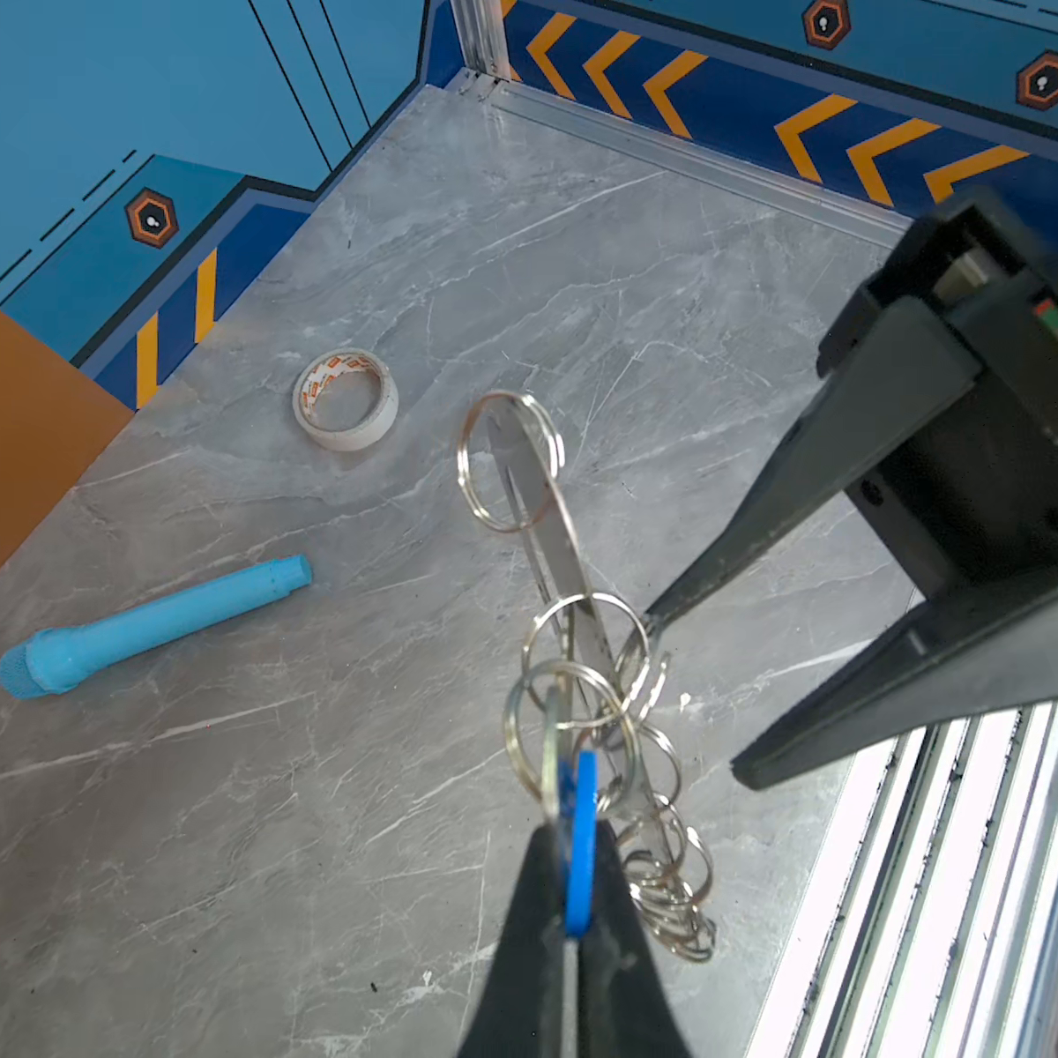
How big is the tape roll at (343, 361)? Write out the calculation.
Real size ≈ 9.2 cm
Edge pixels: (308, 433), (386, 366)
Size in pixels = √((386 − 308)² + (433 − 366)²) = 103 px
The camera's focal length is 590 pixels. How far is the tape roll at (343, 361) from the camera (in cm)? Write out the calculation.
Depth = focal length × real size / size in pixels = 590 × 9.2 / 103 = 52.7 cm
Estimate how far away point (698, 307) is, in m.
0.58
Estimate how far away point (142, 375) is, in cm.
58.0
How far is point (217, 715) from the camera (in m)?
0.47
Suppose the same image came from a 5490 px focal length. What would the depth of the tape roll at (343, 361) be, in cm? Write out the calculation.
Depth = focal length × real size / size in pixels = 5490 × 9.2 / 103 = 490.4 cm
